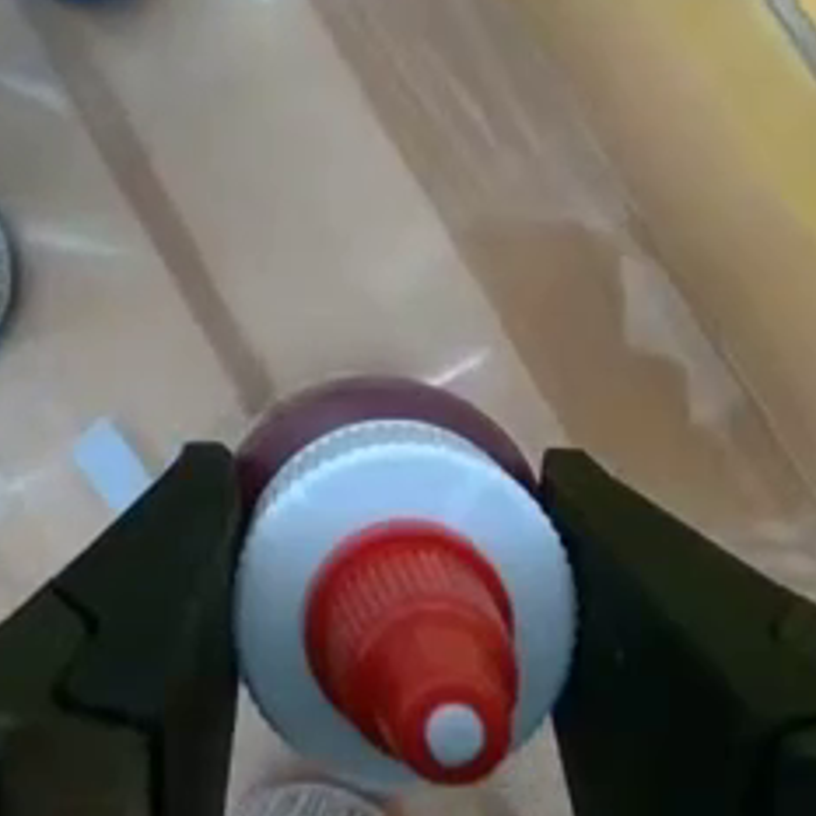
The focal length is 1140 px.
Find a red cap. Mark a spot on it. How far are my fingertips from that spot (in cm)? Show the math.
Where the fingertips would meet: at (389, 499), depth: about 10.9 cm
Red cap: at (411, 653), depth: about 7.1 cm
Ahead = object depth - fingertip depth = 7.1 - 10.9 = -3.8 cm
Right of the fingertips: about -0.2 cm
Down from the fingertips: about 0.3 cm
Distance = sqrt(ahead^2 + right^2 + down^2) = sqrt((-3.8)^2 + (-0.2)^2 + 0.3^2) = 3.8 cm
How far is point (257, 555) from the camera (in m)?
0.084
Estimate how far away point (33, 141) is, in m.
0.198
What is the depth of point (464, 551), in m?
0.080
